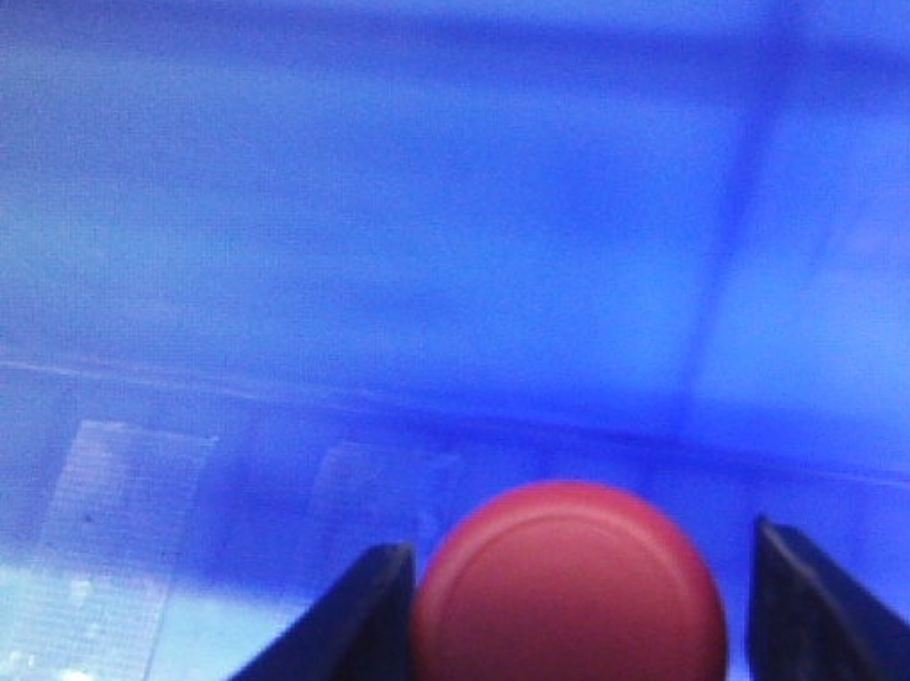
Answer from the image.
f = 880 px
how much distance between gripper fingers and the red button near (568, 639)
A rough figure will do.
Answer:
approximately 14 millimeters
